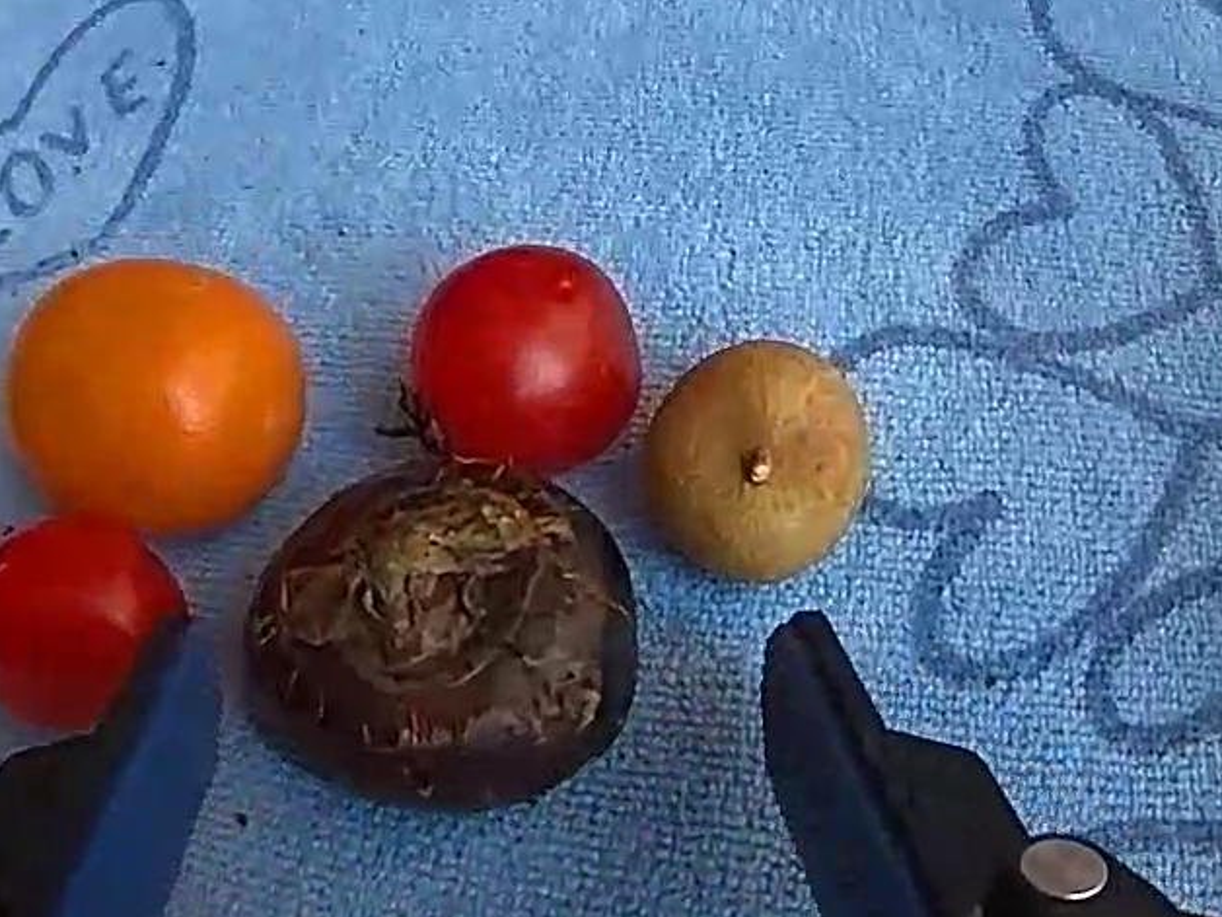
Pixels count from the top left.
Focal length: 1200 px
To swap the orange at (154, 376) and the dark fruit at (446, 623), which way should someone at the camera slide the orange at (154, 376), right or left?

right

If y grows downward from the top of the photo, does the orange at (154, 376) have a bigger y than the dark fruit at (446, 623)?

no

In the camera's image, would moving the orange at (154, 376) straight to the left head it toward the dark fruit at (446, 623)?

no

